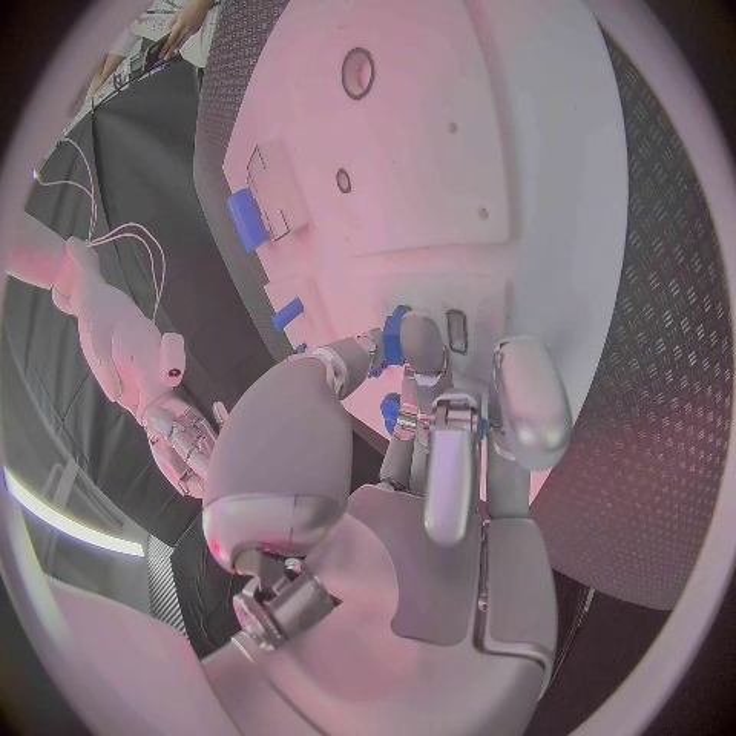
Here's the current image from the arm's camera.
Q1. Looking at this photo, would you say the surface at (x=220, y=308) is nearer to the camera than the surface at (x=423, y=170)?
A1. Nope

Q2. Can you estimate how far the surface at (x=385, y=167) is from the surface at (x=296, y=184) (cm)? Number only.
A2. 9.3

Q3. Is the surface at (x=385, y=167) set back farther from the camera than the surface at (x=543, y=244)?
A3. Yep

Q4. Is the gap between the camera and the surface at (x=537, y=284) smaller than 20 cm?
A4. Yep

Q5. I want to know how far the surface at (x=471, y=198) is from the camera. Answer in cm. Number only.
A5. 6.8

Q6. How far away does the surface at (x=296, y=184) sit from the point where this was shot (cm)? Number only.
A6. 13.6

